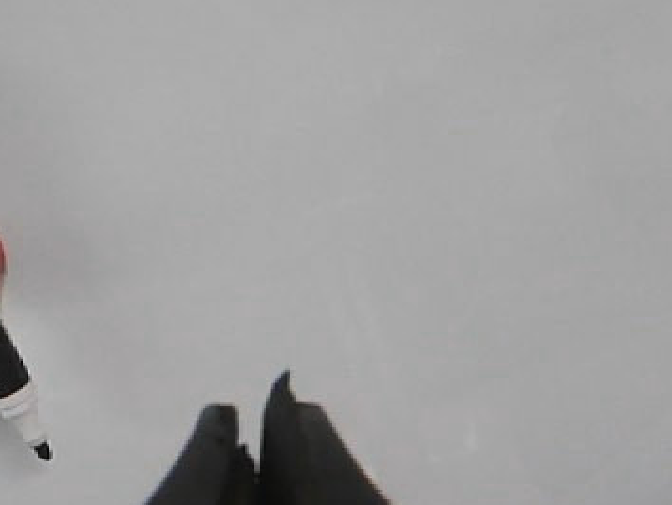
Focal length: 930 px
[INFO] the surface at (655, 230) z-depth: 39 cm.
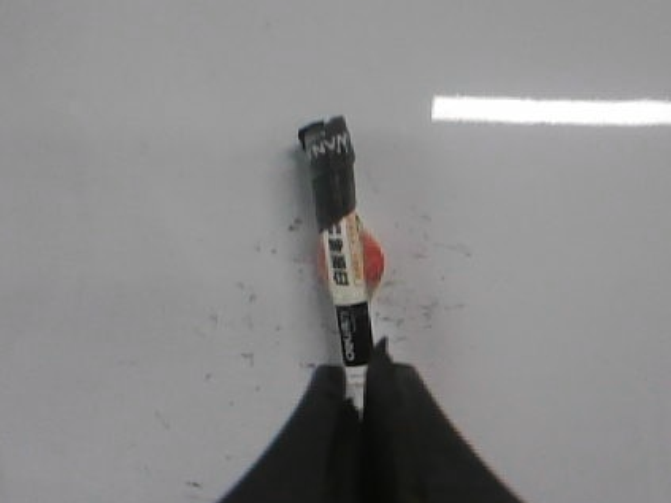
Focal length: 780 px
[INFO] the surface at (563, 197) z-depth: 34 cm.
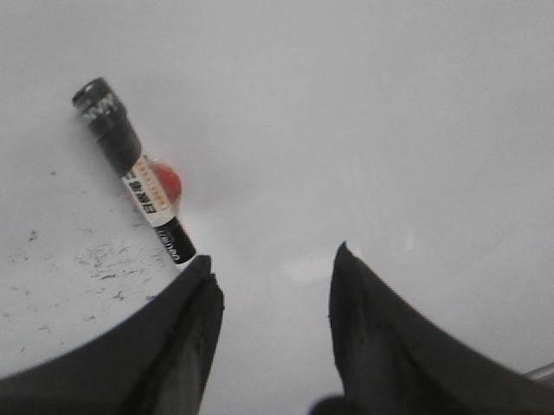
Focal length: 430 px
[INFO] the surface at (243, 223) z-depth: 28 cm.
